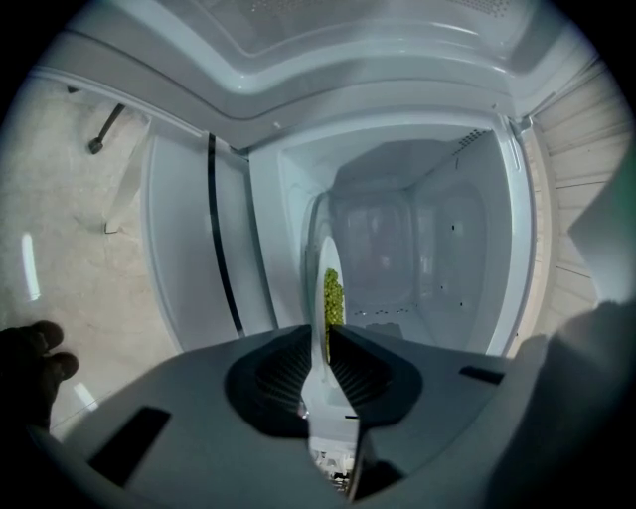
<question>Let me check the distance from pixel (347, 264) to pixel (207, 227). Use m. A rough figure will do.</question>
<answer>The distance from pixel (347, 264) to pixel (207, 227) is 0.29 m.</answer>
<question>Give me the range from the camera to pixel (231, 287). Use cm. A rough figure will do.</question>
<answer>Looking through the camera, pixel (231, 287) is about 11 cm away.</answer>
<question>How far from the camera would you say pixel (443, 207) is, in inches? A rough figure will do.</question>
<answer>From the viewpoint of this photo, pixel (443, 207) is 7 in away.</answer>
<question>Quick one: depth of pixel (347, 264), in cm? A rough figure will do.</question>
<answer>Pixel (347, 264) is at a depth of 34 cm.</answer>
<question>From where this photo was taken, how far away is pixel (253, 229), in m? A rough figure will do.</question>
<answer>From where the picture was taken, pixel (253, 229) is about 0.13 m away.</answer>
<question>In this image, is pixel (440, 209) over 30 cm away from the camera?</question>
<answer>no</answer>
